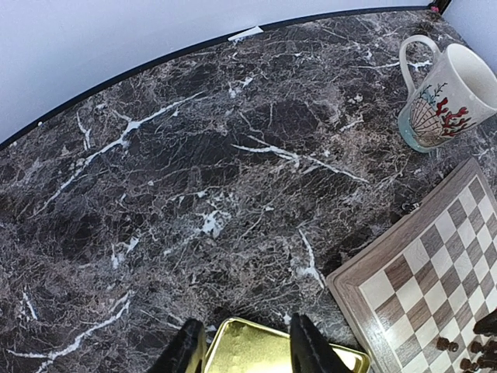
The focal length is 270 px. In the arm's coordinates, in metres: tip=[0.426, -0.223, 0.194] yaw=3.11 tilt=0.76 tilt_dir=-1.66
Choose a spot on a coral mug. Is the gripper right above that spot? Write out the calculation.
Coral mug: pixel (454, 99)
Spot straight below the gripper: (238, 297)
Error right in the image: about 0.227 m
Error up in the image: about 0.174 m
Image right, in the arm's axes = (cos(yaw), sin(yaw)) = (cos(3.11), sin(3.11)) = (-1.000, 0.032)
Image up, in the arm's axes = (-sin(yaw), cos(yaw)) = (-0.032, -1.000)
Move = error right * image right + error up * image up = 0.227 * (-1.000, 0.032) + 0.174 * (-0.032, -1.000) = (-0.233, -0.167) m
Target = tip + move = (0.426, -0.223) + (-0.233, -0.167) = (0.193, -0.390) m
Length of the move = sqrt((-0.233)^2 + (-0.167)^2) = 0.287 m
Lined up (within 0.02 m)? 0.287 >= 0.02, so no
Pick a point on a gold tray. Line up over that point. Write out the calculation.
Gold tray: pixel (245, 346)
Spot straight below the gripper: (238, 297)
Error right in the image: about 0.007 m
Error up in the image: about -0.054 m
Image right, in the arm's axes = (cos(yaw), sin(yaw)) = (cos(3.11), sin(3.11)) = (-1.000, 0.032)
Image up, in the arm's axes = (-sin(yaw), cos(yaw)) = (-0.032, -1.000)
Move = error right * image right + error up * image up = 0.007 * (-1.000, 0.032) + (-0.054) * (-0.032, -1.000) = (-0.005, 0.054) m
Target = tip + move = (0.426, -0.223) + (-0.005, 0.054) = (0.421, -0.169) m
Length of the move = sqrt((-0.005)^2 + 0.054^2) = 0.054 m
Lined up before the move (within 0.02 m)? 0.054 >= 0.02, so no
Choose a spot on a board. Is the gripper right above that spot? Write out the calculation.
Board: pixel (420, 285)
Spot straight below the gripper: (238, 297)
Error right in the image: about 0.199 m
Error up in the image: about -0.007 m (measured in the arm's xy plane; from this camera angle, the point appears above the landing spot)
Image right, in the arm's axes = (cos(yaw), sin(yaw)) = (cos(3.11), sin(3.11)) = (-1.000, 0.032)
Image up, in the arm's axes = (-sin(yaw), cos(yaw)) = (-0.032, -1.000)
Move = error right * image right + error up * image up = 0.199 * (-1.000, 0.032) + (-0.007) * (-0.032, -1.000) = (-0.199, 0.013) m
Target = tip + move = (0.426, -0.223) + (-0.199, 0.013) = (0.227, -0.210) m
Length of the move = sqrt((-0.199)^2 + 0.013^2) = 0.199 m
Lined up (within 0.02 m)? 0.199 >= 0.02, so no
